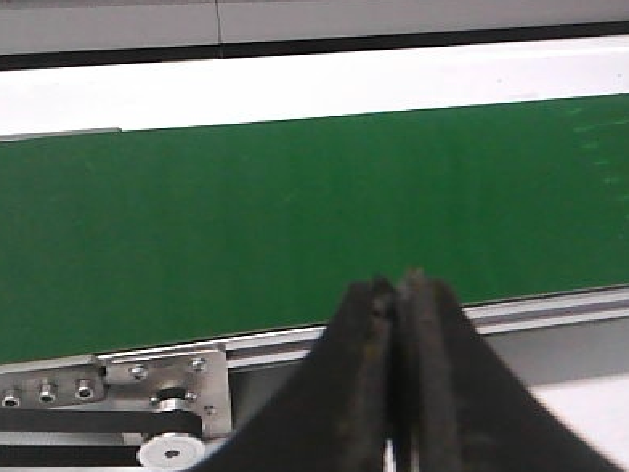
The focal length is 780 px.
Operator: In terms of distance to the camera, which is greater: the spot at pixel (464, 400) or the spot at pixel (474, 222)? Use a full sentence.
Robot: Depth comparison of the spot at pixel (464, 400) and the spot at pixel (474, 222): the farther is the spot at pixel (474, 222).
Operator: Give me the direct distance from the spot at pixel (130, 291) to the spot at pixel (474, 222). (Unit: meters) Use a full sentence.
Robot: The distance of the spot at pixel (130, 291) from the spot at pixel (474, 222) is about 0.169 meters.
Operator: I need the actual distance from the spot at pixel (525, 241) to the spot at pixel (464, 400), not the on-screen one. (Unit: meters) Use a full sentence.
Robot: The real-world distance between the spot at pixel (525, 241) and the spot at pixel (464, 400) is approximately 0.329 meters.
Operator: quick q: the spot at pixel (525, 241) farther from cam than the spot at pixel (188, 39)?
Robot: No
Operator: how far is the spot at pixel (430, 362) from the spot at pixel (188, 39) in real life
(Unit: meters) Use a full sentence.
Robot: The 3D distance between the spot at pixel (188, 39) and the spot at pixel (430, 362) comes to 0.575 meters.
